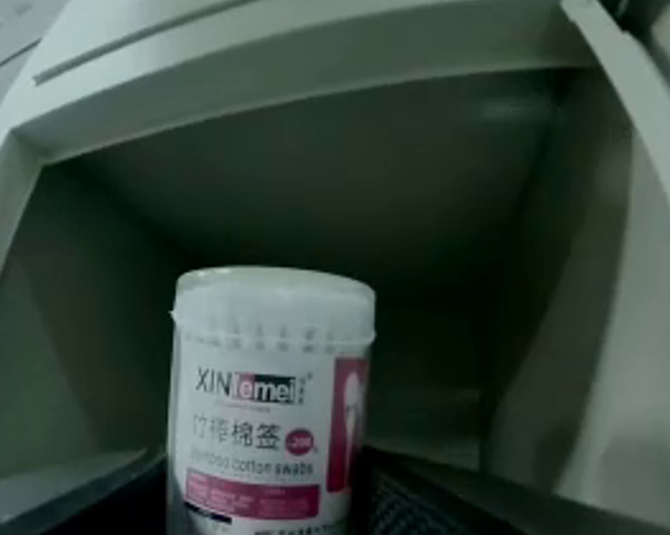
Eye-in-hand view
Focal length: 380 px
quick q: the point at (70, 26) under 10 centimeters from the cam? Answer in JSON.
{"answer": false}
the camera and the point at (464, 357) more than 26 centimeters apart? Answer in JSON.
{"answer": true}
What's the distance to the point at (607, 317) from the camera position (cm)? Roughly is fine. Answer in JSON.
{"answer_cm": 15}
